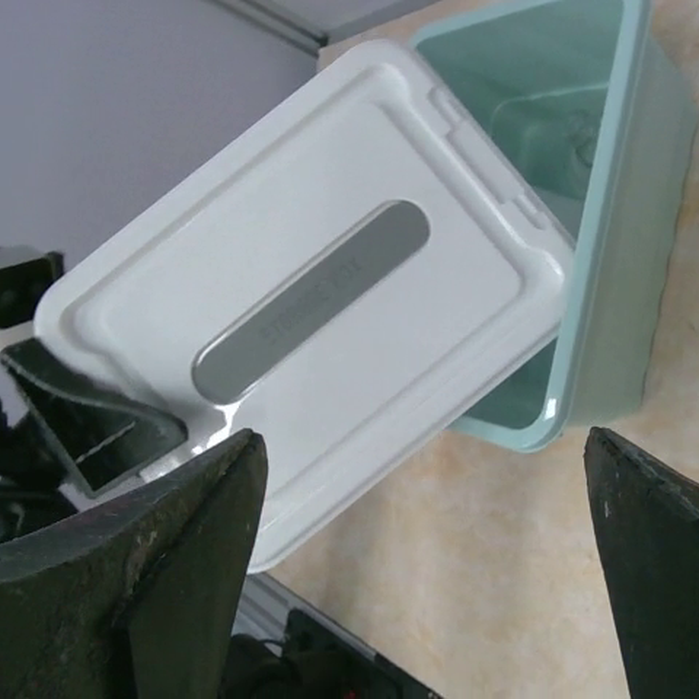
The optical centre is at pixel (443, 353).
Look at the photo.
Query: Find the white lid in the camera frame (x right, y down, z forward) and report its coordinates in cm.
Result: (-6.9, -3.5, 37.1)
